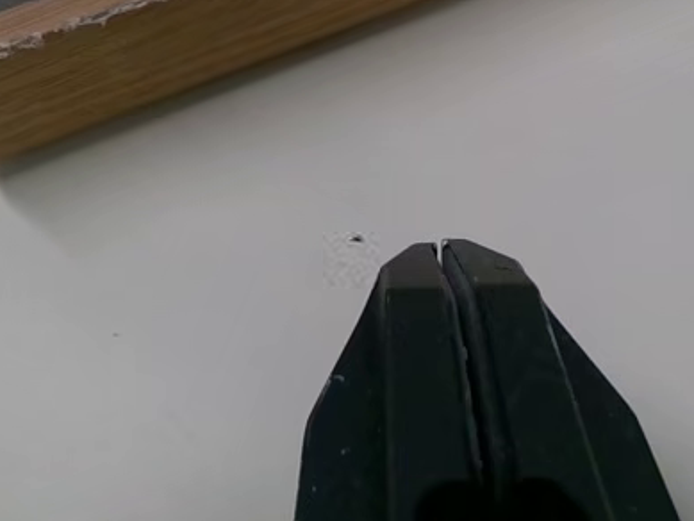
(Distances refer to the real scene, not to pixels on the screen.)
spatial distance the spot at pixel 159,8 to the spot at pixel 516,316 - 8.6 centimetres
range to the spot at pixel 223,332 - 11.8 centimetres
distant one of the spot at pixel 223,222, the spot at pixel 516,316 - the spot at pixel 223,222
the spot at pixel 159,8 z-depth - 12.1 centimetres
the spot at pixel 254,125 depth value - 14.2 centimetres
sensor-to-spot at pixel 179,227 distance - 13.0 centimetres
the spot at pixel 223,332 distance from the spot at pixel 254,125 - 4.6 centimetres
